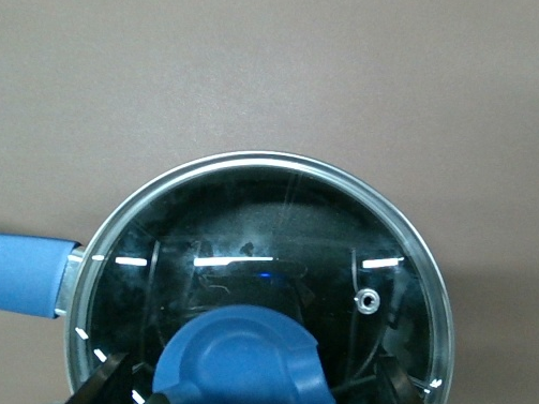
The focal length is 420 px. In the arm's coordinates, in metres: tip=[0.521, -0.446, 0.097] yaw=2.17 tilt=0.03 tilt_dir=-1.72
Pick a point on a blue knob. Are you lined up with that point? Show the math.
Blue knob: at (246, 374)
Spot straight below the gripper: (255, 363)
Gap right in the picture ≈ 0.000 m
Gap up in the picture ≈ 0.011 m, after correcting for the viewing angle (in raw pixels, the point is below the landing spot)
Picture right, in the arm's axes = (cos(yaw), sin(yaw)) = (cos(2.17), sin(2.17)) = (-0.564, 0.826)
Picture up, in the arm's axes = (-sin(yaw), cos(yaw)) = (-0.826, -0.564)
Move = gap right * picture right + gap up * picture up = 0.000 * (-0.564, 0.826) + 0.011 * (-0.826, -0.564) = (-0.009, -0.006) m
New position = tip + move = (0.521, -0.446) + (-0.009, -0.006) = (0.512, -0.452) m
Length of the move = sqrt((-0.009)^2 + (-0.006)^2) = 0.011 m
Lined up (within 0.02 m)? 0.011 < 0.02, so yes
